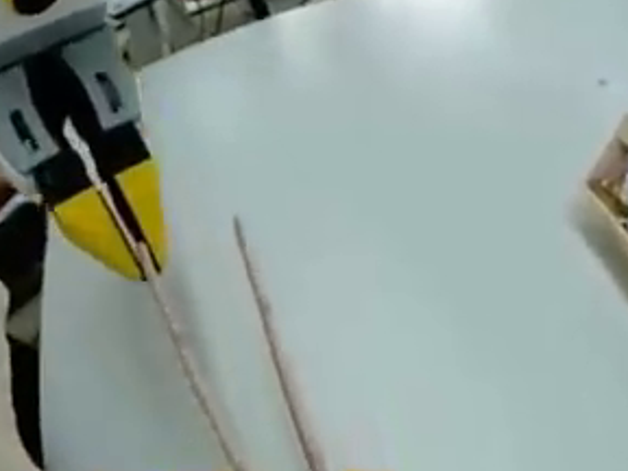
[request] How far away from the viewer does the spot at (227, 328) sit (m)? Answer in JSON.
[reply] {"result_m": 0.29}
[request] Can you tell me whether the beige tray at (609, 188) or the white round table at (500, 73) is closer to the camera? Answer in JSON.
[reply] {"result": "beige tray"}
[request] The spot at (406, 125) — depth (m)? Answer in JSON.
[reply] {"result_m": 0.41}
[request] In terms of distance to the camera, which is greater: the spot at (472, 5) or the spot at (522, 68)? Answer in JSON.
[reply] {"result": "spot at (472, 5)"}
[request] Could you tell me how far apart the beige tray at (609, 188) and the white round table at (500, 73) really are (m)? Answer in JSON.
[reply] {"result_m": 0.23}
